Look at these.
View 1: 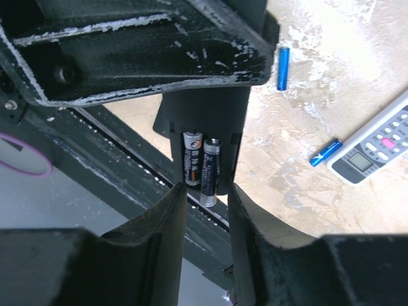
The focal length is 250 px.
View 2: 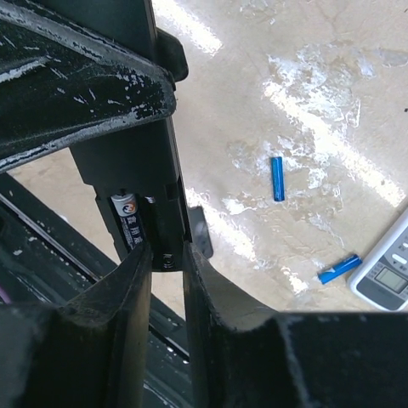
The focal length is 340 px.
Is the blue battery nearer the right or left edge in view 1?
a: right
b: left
a
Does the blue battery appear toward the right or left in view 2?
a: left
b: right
b
